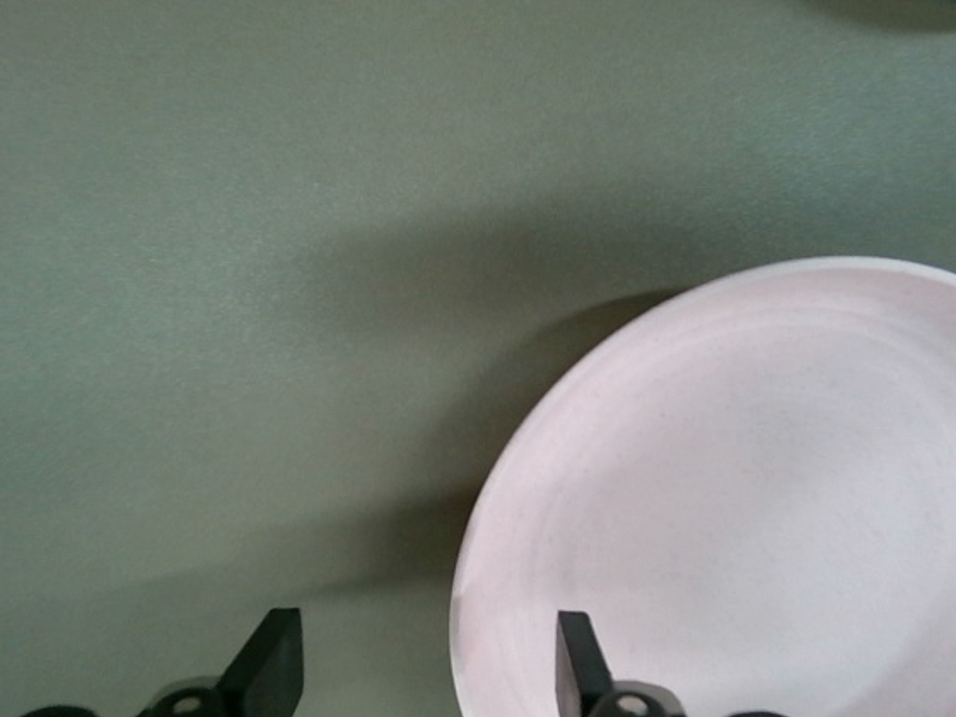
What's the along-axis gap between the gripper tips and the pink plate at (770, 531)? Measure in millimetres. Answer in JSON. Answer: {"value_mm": 44}
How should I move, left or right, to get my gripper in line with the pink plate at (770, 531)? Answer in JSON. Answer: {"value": "right"}
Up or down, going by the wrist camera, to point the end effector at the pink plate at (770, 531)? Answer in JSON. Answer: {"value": "up"}
